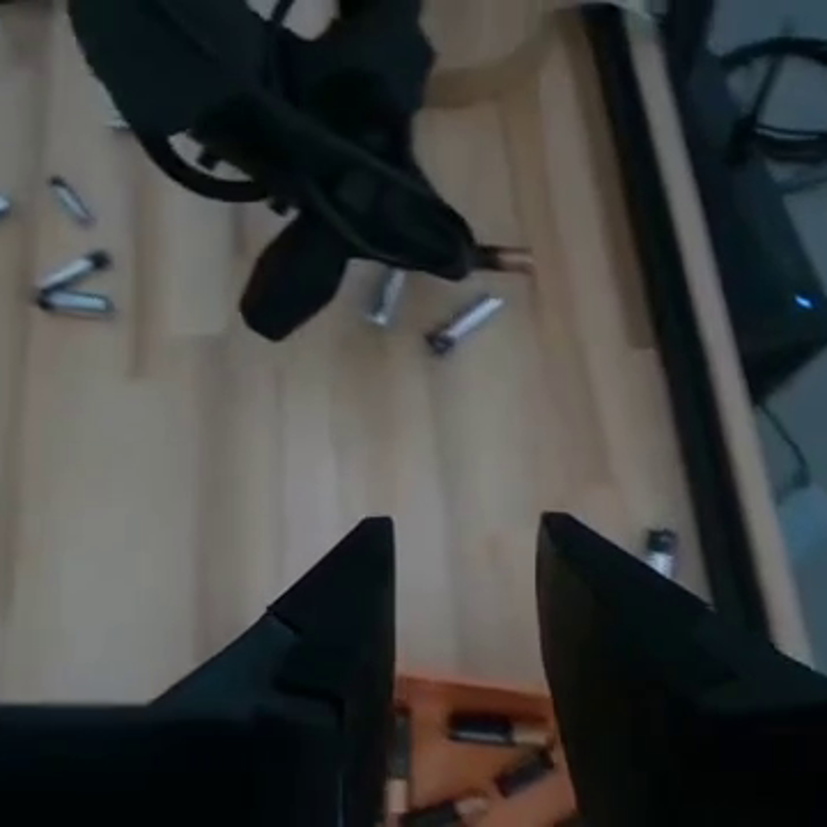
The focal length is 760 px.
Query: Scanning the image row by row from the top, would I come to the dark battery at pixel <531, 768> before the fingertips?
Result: no
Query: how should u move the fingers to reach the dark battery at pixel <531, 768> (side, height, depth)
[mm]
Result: 65 mm right, 232 mm down, 184 mm forward
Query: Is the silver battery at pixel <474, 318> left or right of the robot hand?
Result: right
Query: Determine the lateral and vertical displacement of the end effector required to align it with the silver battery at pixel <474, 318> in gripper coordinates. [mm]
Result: 47 mm right, 47 mm down
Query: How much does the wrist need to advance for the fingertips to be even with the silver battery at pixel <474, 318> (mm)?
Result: ~344 mm
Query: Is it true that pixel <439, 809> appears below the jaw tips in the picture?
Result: yes
